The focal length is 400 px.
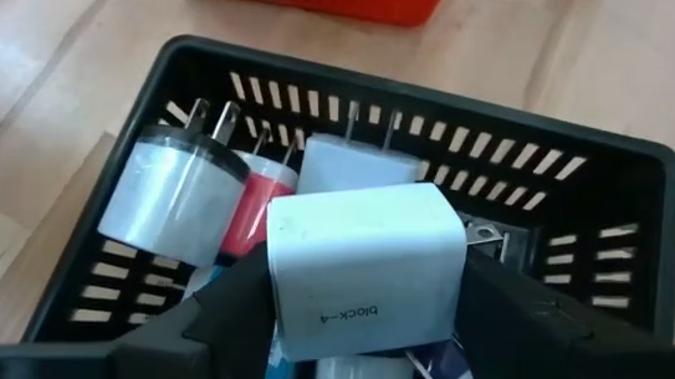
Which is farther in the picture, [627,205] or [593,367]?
[627,205]

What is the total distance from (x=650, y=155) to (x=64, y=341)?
165mm

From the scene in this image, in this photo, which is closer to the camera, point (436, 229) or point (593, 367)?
point (593, 367)

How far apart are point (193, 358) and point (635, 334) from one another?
0.065 m

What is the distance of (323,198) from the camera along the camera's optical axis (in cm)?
9.5

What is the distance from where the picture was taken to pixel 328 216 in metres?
0.089

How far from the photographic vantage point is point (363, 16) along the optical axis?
0.186 m

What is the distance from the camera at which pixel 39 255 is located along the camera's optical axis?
0.163 metres

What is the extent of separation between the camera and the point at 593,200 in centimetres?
12.5

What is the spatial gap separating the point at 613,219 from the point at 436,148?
5.3 cm

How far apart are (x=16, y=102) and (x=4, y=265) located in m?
0.077

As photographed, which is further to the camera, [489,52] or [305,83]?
[489,52]

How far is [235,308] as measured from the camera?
6.9 cm

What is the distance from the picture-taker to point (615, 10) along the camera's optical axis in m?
0.184

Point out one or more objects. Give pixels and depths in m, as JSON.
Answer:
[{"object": "black bin", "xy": [623, 228], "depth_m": 0.114}, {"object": "white round-bodied plug", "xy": [169, 191], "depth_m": 0.099}, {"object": "white charger block", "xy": [358, 266], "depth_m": 0.084}]

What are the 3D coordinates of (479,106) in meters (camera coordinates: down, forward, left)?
(-0.023, 0.113, -0.039)

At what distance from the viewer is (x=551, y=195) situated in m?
0.136

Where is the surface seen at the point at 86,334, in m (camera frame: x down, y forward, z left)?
(0.042, 0.115, 0.073)
